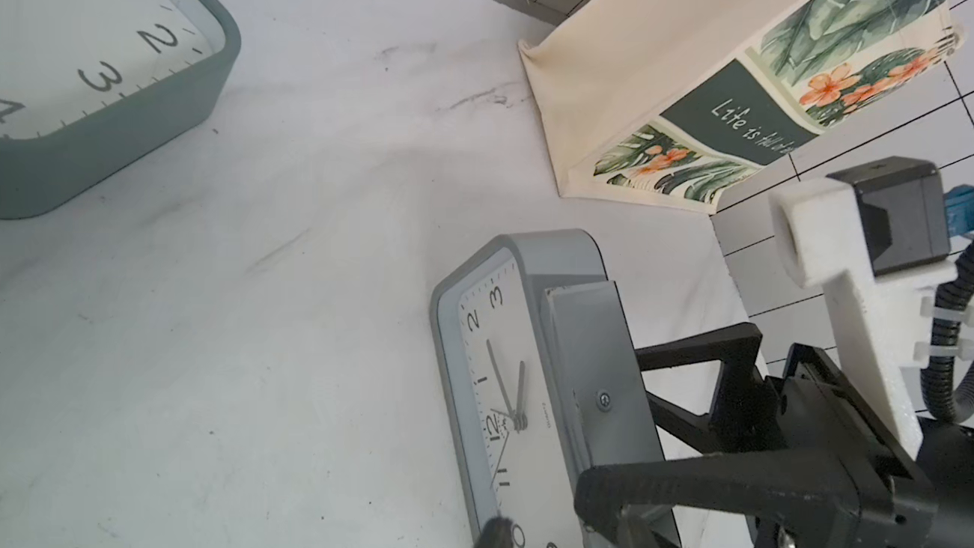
- If a cursor that belongs on the grey rectangular alarm clock seen at [545, 392] sat on the teal clock seen at [21, 43] instead, which way would it be off, left or right?
- Left
- From the camera's view, to catch the grey rectangular alarm clock seen at [545, 392] before it topples sideways into the teal clock seen at [21, 43], put the support on its left or right side?
- Left
- If objects in the photo were listed from top to bottom, which of the grey rectangular alarm clock seen at [545, 392] or the teal clock seen at [21, 43] would come later?
- The grey rectangular alarm clock
